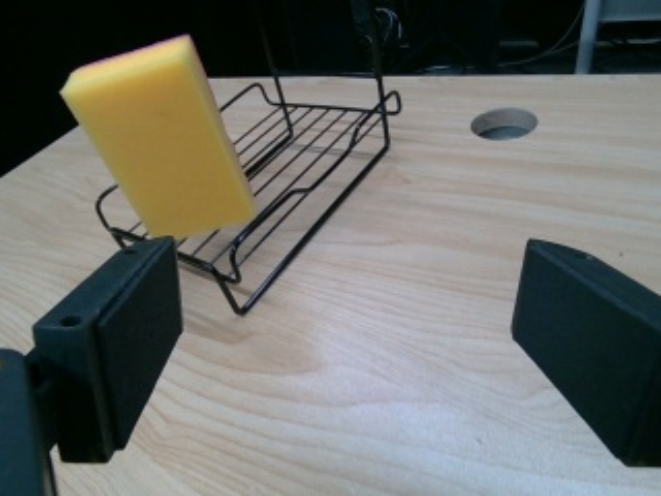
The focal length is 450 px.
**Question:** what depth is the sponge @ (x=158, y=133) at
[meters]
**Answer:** 0.240

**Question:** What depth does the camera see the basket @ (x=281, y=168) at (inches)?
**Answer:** 15.5

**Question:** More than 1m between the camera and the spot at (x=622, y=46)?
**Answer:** Yes

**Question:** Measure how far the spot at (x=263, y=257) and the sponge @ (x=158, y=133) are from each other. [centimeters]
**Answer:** 11.1

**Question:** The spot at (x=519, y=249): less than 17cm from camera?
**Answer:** No

